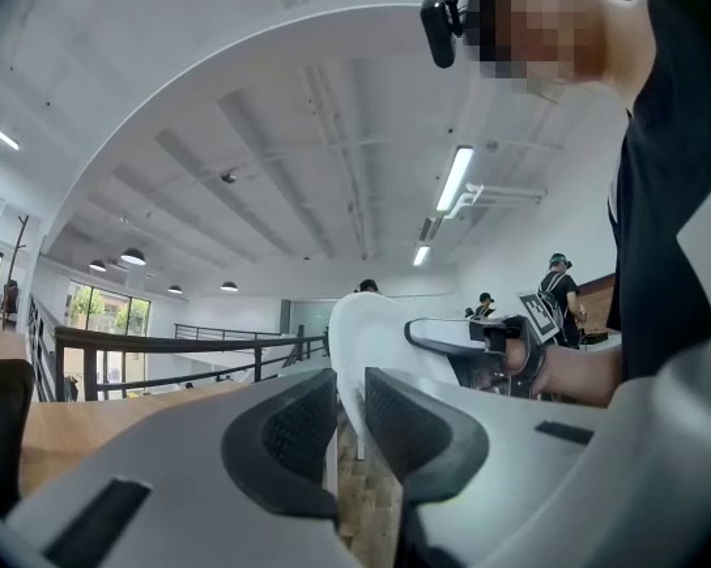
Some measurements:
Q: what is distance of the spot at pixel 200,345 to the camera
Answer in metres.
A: 1.072 m
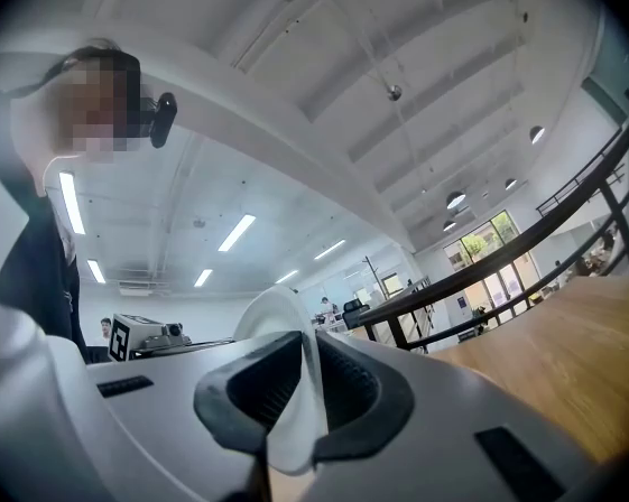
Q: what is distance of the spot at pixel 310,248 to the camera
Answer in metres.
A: 6.224 m
